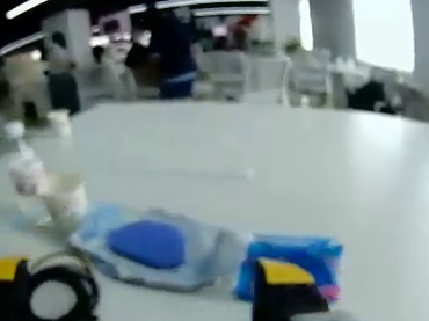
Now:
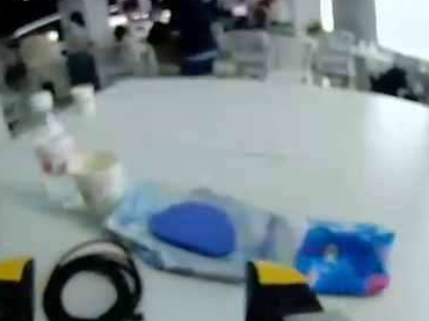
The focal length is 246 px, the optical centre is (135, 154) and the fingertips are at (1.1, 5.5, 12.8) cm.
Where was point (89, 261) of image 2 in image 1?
[54, 271]
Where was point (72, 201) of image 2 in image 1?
[42, 219]
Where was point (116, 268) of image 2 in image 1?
[77, 278]
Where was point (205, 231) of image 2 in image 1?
[157, 246]
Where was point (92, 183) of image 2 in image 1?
[58, 204]
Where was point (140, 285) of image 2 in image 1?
[97, 292]
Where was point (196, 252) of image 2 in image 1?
[147, 264]
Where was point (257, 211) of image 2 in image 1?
[208, 227]
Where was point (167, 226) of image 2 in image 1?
[123, 241]
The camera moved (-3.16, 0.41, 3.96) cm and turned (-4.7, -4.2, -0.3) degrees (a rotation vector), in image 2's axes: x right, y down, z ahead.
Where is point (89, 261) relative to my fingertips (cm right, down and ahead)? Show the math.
In image 1: (54, 271)
Lens distortion: too large to triangulate
Estimated depth ≈ 26.5 cm
Right of the camera ≈ -5.3 cm
Down from the camera ≈ 12.5 cm
Offset = (right, down, depth) - fingertips = (-5.3, 12.5, 26.5) - (1.1, 5.5, 12.8) = (-6.4, 7.0, 13.7) cm
Between the fingers? no
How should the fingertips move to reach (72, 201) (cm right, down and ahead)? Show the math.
In image 1: (42, 219)
Lens distortion: too large to triangulate
Estimated depth ≈ 37.3 cm
Right of the camera ≈ -9.9 cm
Down from the camera ≈ 7.4 cm
Offset = (right, down, depth) - fingertips = (-9.9, 7.4, 37.3) - (1.1, 5.5, 12.8) = (-11.0, 1.9, 24.5) cm
Between the fingers? no
